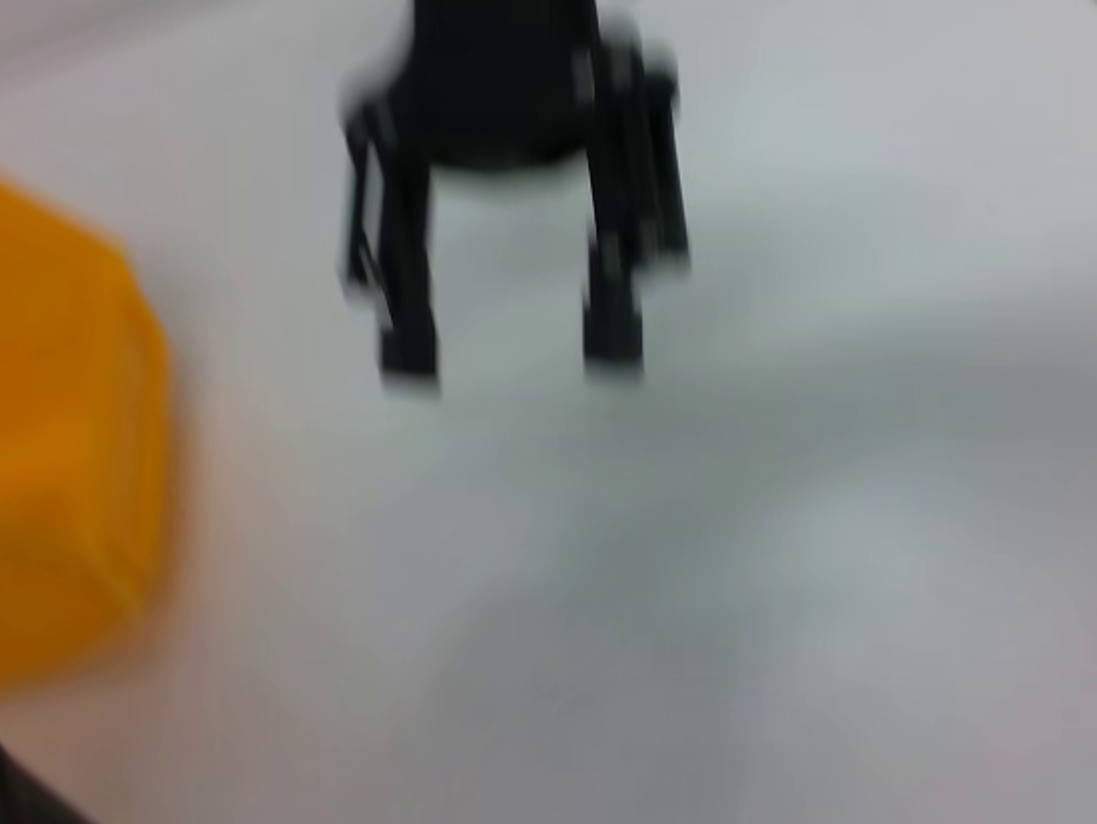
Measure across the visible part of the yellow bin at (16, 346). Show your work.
Actual span ~ 16.5 cm
Edges: (18, 194), (18, 681)
Apparent span = 681 - 194 = 487 px
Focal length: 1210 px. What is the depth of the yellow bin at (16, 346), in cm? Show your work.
Distance from the camera = focal length * actual span / apparent span = 1210 * 16.5 / 487 = 41.0 cm
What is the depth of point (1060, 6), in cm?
50.3
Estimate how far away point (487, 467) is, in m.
0.427
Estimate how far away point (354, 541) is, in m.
0.423
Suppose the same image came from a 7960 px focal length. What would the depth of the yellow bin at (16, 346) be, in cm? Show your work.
Distance from the camera = focal length * actual span / apparent span = 7960 * 16.5 / 487 = 269.7 cm
